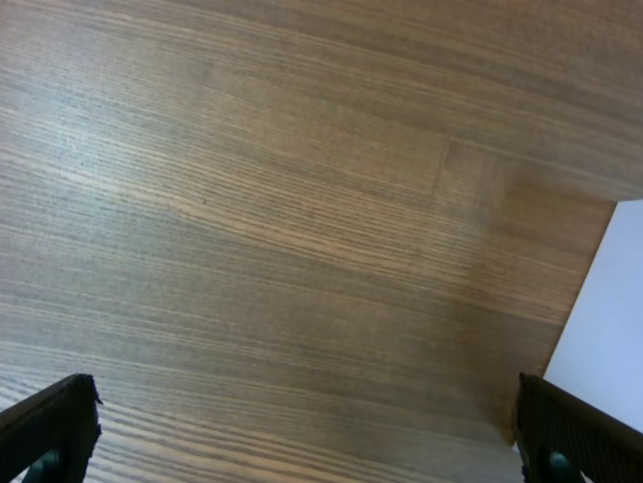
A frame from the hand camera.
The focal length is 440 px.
Input: Say whether the spot at pixel column 280, row 365 is located less than 10cm from the camera that shot this.
Options: Yes | No
Output: No
Input: Of the spot at pixel column 59, row 184 and the spot at pixel column 531, row 144, which lies nearer to the camera?
Options: the spot at pixel column 531, row 144 | the spot at pixel column 59, row 184
Output: the spot at pixel column 59, row 184
Input: Can you tell how far the spot at pixel column 152, row 36 is from the camera?
Options: 27cm | 18cm
Output: 27cm
Input: At what distance from the camera does the spot at pixel column 240, row 223 appear?
Options: 16cm | 5cm | 27cm | 9cm
Output: 27cm
Input: What depth would a depth sensor at the camera report for the spot at pixel column 213, row 146?
Options: 27cm | 54cm | 14cm
Output: 27cm
